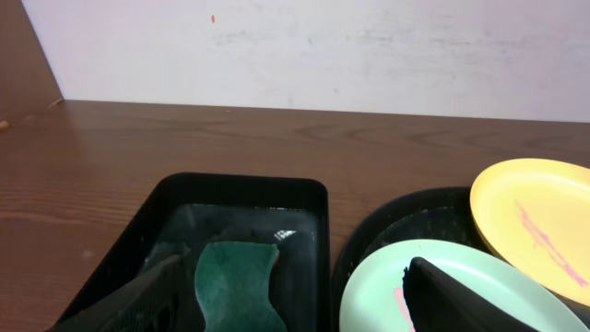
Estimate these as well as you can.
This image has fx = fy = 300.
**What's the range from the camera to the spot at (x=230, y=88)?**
58.9 centimeters

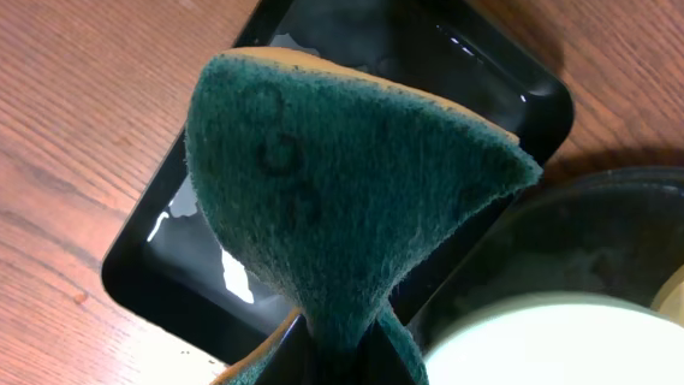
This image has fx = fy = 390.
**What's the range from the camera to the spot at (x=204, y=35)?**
24.5 centimeters

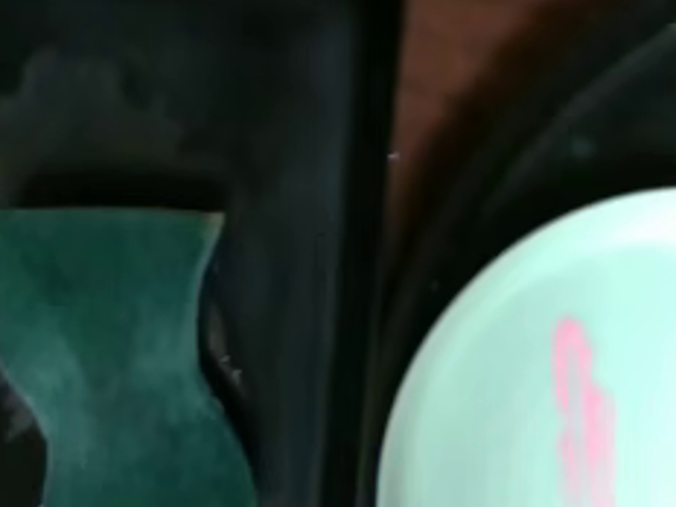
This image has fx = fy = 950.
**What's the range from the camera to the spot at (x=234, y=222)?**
29.9 centimeters

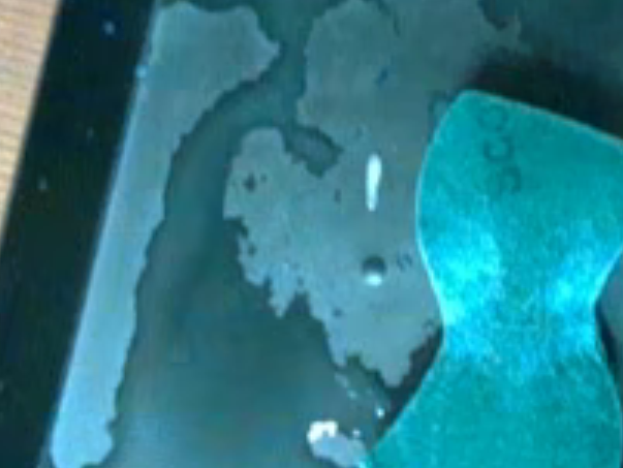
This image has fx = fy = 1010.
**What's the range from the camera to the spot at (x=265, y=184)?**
31.2 centimeters

